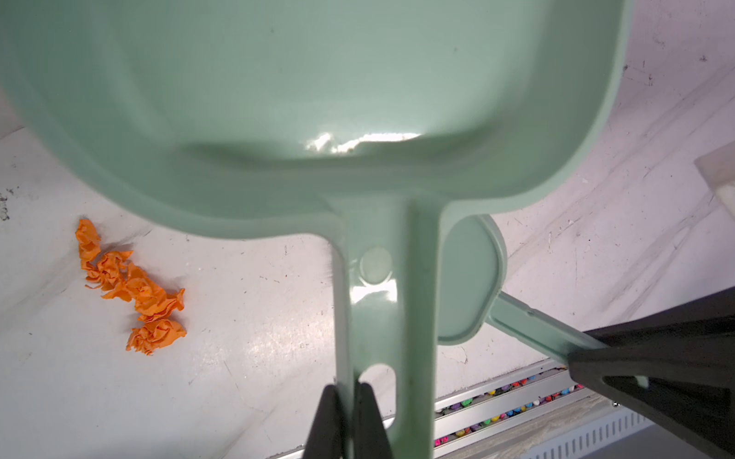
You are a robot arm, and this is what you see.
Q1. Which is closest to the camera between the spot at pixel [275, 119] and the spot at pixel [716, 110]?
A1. spot at pixel [275, 119]

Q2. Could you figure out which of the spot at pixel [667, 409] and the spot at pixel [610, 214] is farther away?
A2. spot at pixel [610, 214]

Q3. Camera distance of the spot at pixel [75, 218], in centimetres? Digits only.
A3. 21.3

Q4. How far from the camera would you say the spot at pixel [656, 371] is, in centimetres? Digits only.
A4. 15.4

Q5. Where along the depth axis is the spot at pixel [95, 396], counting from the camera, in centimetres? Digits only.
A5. 22.6

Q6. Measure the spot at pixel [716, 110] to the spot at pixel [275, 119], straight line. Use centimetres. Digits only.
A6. 60.3

